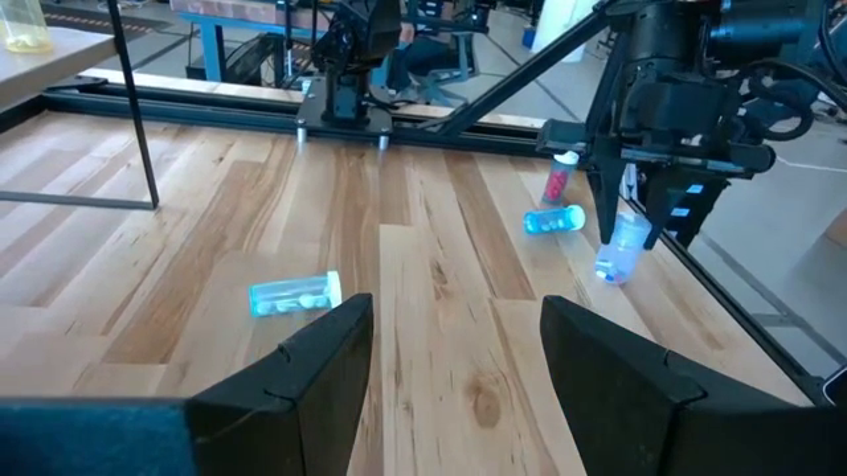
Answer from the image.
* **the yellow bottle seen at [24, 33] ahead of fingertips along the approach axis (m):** 0.187
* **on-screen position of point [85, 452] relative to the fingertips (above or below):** below
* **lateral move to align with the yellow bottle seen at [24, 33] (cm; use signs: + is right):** -25.3
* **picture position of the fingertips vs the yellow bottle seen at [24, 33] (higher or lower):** lower
